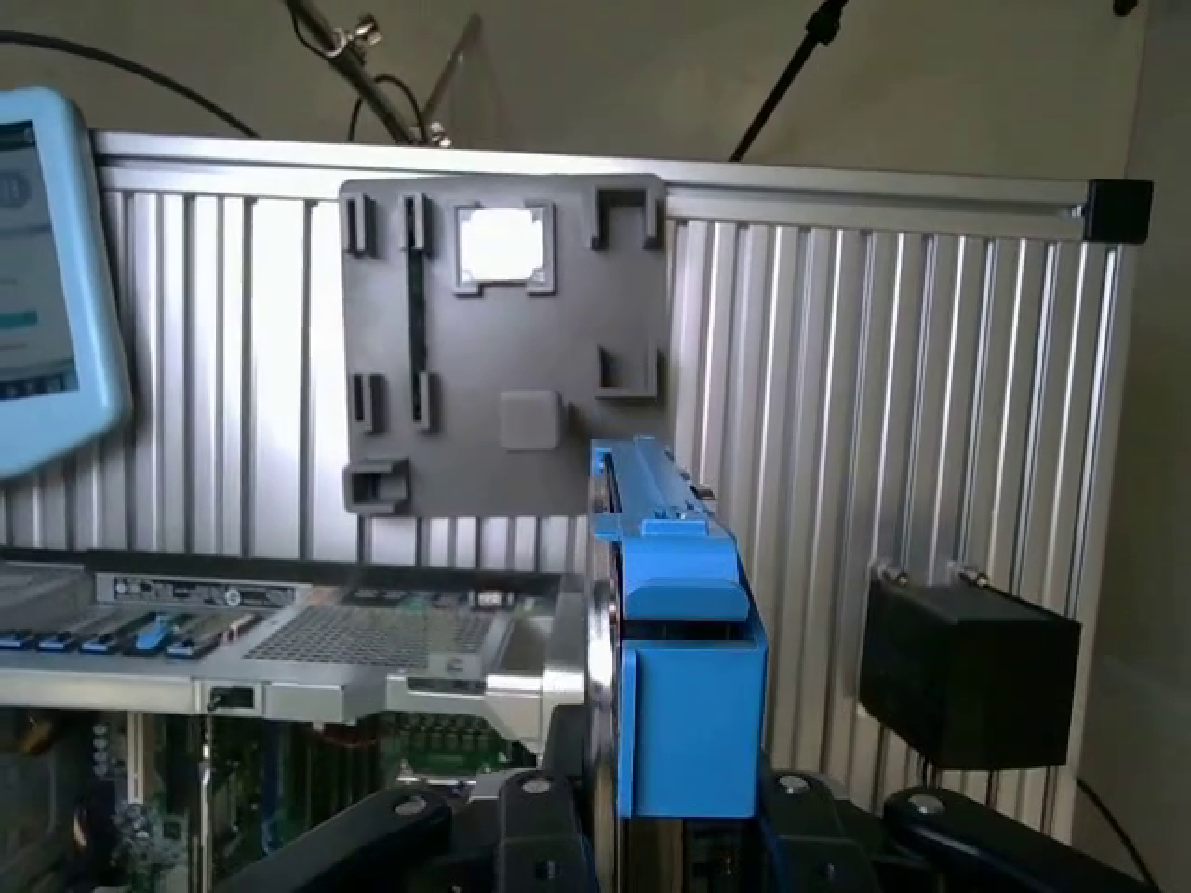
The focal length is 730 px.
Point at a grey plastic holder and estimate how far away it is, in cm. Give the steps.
Pixel: (507, 317)
Opposite edges: (503, 176), (507, 513)
Span in pixels = √((507 - 503)² + (513 - 176)²) = 337 px
Physical span ≈ 21.4 cm
Depth = focal length · physical span / span in pixels = 730 · 21.4 / 337 = 46.4 cm
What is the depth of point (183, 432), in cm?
47.9
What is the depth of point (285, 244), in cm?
47.2
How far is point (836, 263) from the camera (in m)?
0.476
